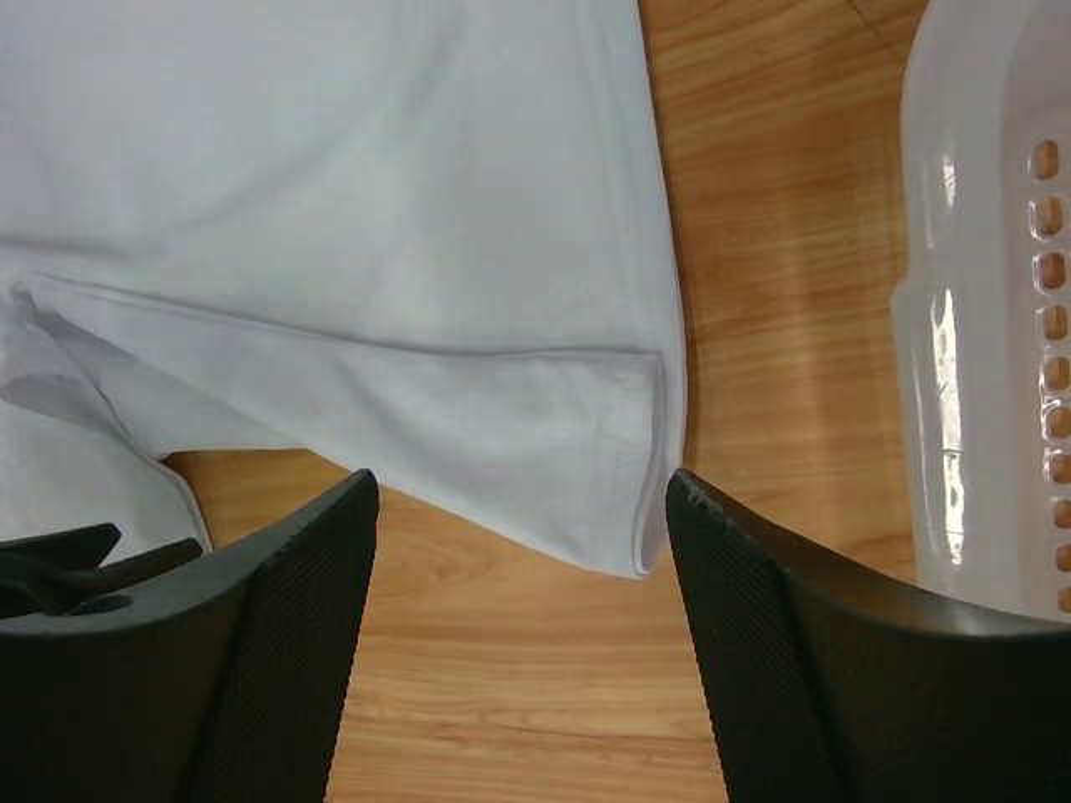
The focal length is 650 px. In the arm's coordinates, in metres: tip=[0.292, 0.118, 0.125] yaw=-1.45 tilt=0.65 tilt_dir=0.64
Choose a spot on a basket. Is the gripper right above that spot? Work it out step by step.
Basket: at (979, 335)
Where the gripper would land: (627, 369)
Error right in the picture ≈ 0.112 m
Error up in the picture ≈ 0.022 m
Picture right, in the arm's axes = (cos(yaw), sin(yaw)) = (cos(-1.45), sin(-1.45)) = (0.121, -0.993)
Picture up, in the arm's axes = (-sin(yaw), cos(yaw)) = (0.993, 0.121)
Move = error right · picture right + error up · picture up = 0.112 · (0.121, -0.993) + 0.022 · (0.993, 0.121) = (0.035, -0.109) m
New position = tip + move = (0.292, 0.118) + (0.035, -0.109) = (0.327, 0.009) m
Distance to move = √(0.035² + (-0.109)²) = 0.114 m
Lined up (within 0.02 m)? 0.114 ≥ 0.02, so no
